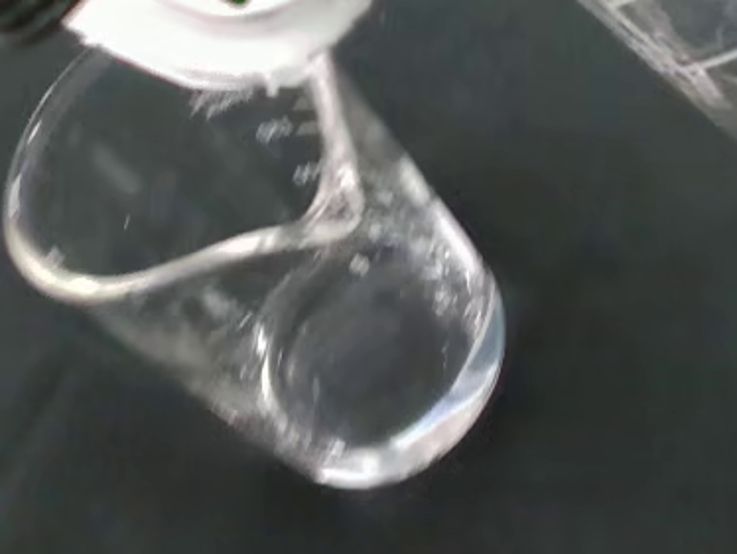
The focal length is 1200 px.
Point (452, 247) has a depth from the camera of 26.7 centimetres.
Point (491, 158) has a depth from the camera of 31.0 centimetres.
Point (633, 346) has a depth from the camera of 26.6 centimetres.
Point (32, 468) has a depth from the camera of 32.5 centimetres.
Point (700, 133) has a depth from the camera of 28.6 centimetres.
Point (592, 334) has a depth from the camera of 27.2 centimetres.
